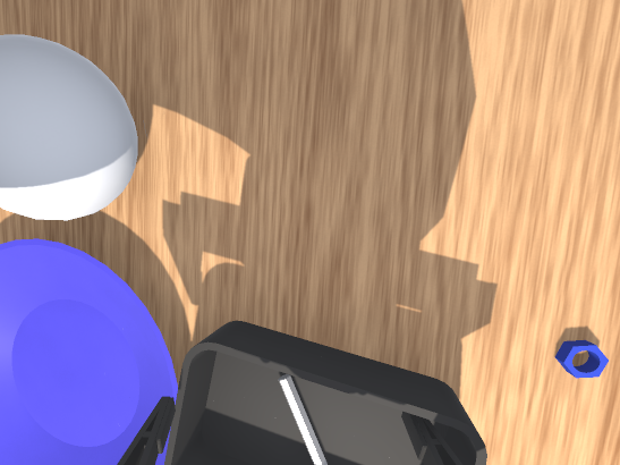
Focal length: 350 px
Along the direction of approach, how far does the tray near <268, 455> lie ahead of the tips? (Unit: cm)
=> Approx. 1.4 centimetres
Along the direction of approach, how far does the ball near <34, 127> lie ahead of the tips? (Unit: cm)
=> Approx. 2.6 centimetres
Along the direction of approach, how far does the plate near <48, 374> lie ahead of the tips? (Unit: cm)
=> Approx. 5.3 centimetres
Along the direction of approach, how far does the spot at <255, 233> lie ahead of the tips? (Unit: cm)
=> Approx. 5.8 centimetres
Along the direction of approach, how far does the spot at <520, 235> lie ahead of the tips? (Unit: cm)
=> Approx. 3.3 centimetres
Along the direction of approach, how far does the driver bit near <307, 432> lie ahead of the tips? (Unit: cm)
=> Approx. 1.1 centimetres
